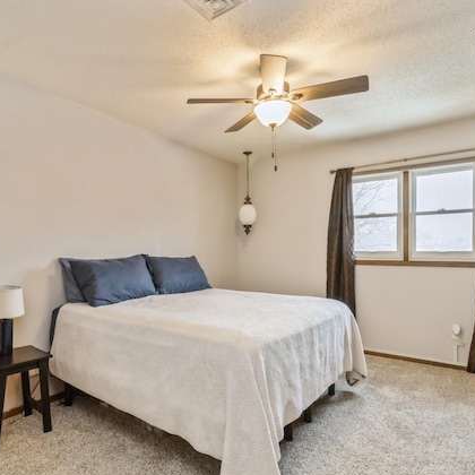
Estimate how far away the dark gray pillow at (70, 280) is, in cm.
280.3
